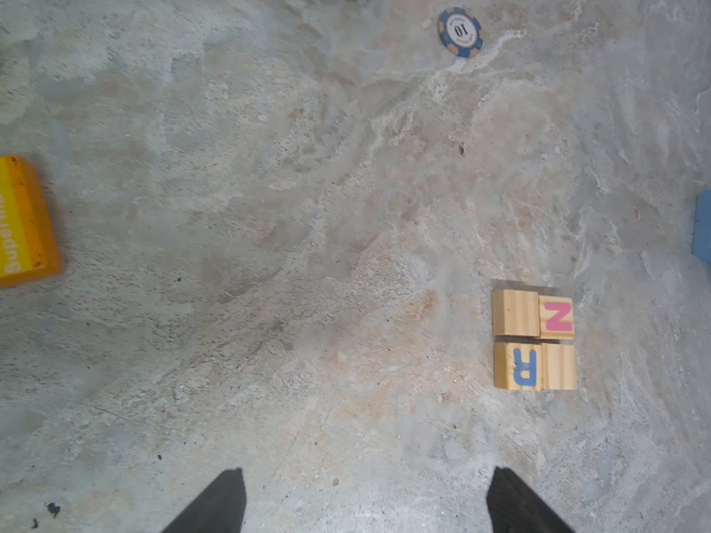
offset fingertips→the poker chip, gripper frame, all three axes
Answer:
3.1 inches to the right, then 5.8 inches up, then 10.8 inches forward
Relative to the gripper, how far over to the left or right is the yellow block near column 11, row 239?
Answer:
6.8 inches to the left
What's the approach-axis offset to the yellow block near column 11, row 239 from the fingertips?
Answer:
4.0 inches
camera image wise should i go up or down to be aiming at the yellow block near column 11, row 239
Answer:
up
